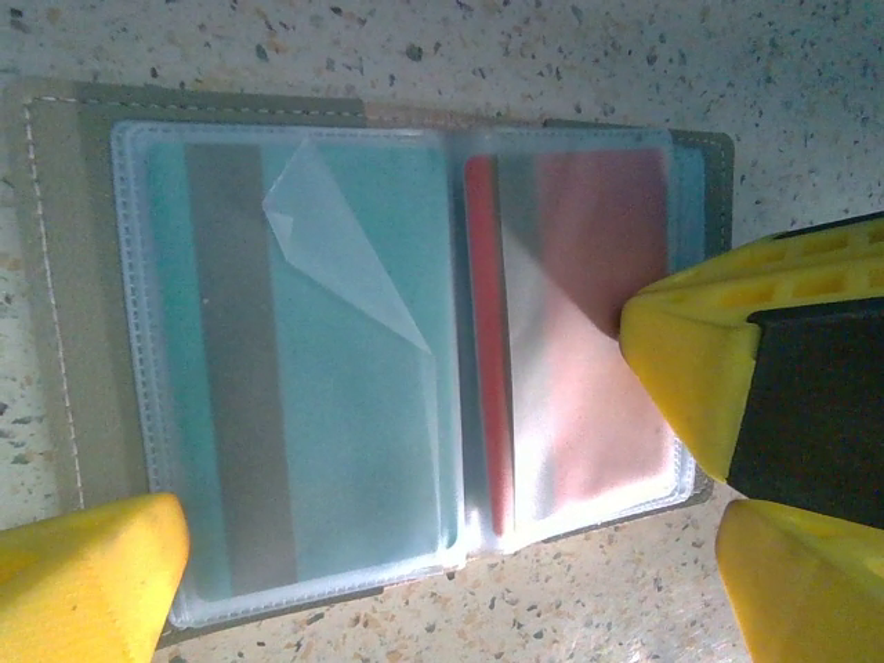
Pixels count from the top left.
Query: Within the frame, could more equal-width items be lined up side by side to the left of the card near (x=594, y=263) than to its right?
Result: yes
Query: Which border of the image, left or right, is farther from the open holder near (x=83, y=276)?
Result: right
